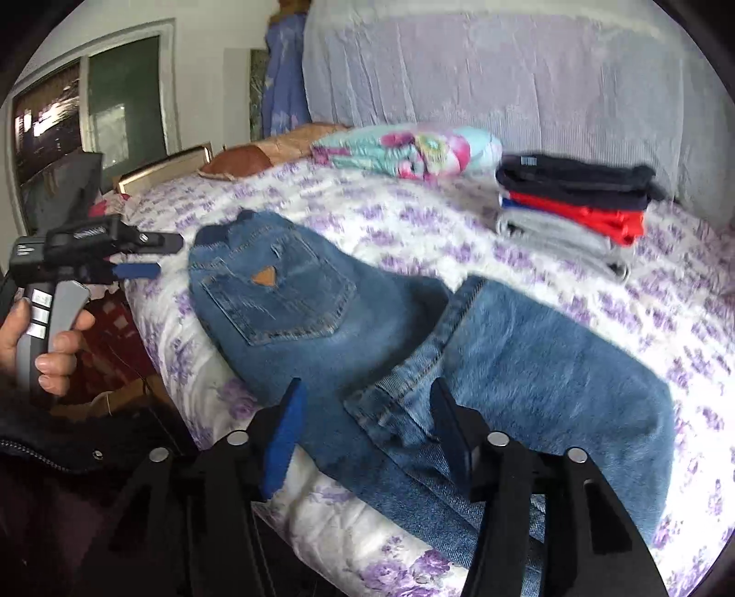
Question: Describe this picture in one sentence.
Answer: A pair of blue jeans lies partly folded on a bed with a purple floral sheet, with a stack of folded clothes behind it, gripper jaws in the foreground and a hand holding another gripper at the left.

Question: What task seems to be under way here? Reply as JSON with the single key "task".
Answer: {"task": "folding a pair of jeans on a bed"}

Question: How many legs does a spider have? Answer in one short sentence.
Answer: A spider has eight legs.

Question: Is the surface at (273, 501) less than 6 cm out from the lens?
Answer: no

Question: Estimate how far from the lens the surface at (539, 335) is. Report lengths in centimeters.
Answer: 15

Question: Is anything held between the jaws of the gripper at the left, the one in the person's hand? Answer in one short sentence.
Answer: No, its jaws are empty.

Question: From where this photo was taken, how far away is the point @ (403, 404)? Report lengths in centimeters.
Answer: 14

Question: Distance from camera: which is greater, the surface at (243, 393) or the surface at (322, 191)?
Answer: surface at (322, 191)

